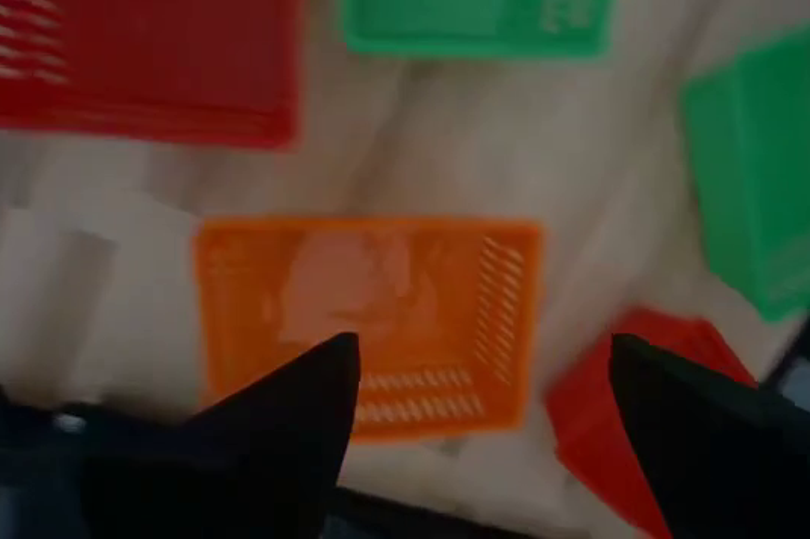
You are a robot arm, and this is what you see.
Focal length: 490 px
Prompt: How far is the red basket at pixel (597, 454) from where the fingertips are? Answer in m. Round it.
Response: around 0.24 meters

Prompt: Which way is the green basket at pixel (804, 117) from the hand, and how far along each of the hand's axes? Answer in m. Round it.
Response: 0.21 meters right; 0.04 meters up; 0.22 meters forward

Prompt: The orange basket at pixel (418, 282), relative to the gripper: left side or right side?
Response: left

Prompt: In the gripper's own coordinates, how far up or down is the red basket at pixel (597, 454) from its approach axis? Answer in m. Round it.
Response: 0.16 meters down

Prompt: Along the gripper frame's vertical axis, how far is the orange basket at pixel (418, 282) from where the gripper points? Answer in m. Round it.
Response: 0.05 meters down

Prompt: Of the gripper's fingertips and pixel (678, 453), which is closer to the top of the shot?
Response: the gripper's fingertips

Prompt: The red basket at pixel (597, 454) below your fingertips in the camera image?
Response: yes

